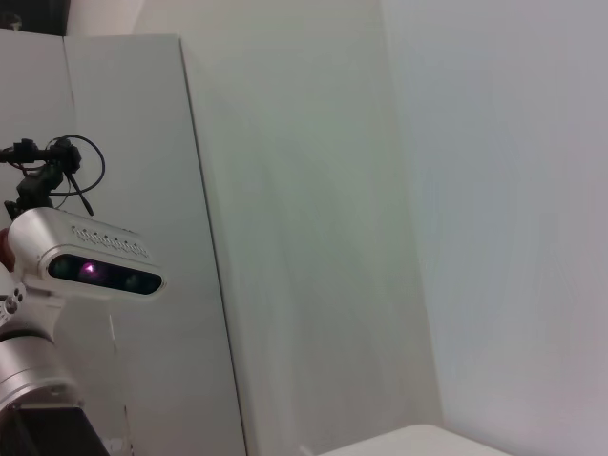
**Question:** Given the spot at x=364, y=417 and the spot at x=95, y=195, return the one farther from the camera.
**Answer:** the spot at x=95, y=195

**Question:** Can you tell me whether the spot at x=46, y=110 or the spot at x=380, y=257 is closer to the camera?
**Answer:** the spot at x=380, y=257

**Question:** I want to know how far the spot at x=255, y=424 is from the camera.
**Answer:** around 1.88 m

**Question:** How far is the spot at x=85, y=174 from where the picture was taken?
**Answer:** around 1.79 m

**Question:** What distance separates the spot at x=255, y=424 from the spot at x=364, y=417?
**Answer:** around 0.71 m

**Question:** Next, the distance between the spot at x=95, y=195 and the spot at x=580, y=311.
**Answer:** around 1.57 m

**Question:** What's the distance between the spot at x=85, y=174 and the spot at x=380, y=257?
**Answer:** around 1.08 m

**Question:** Can you tell how far the spot at x=580, y=311 is from the camera?
**Answer:** around 0.53 m

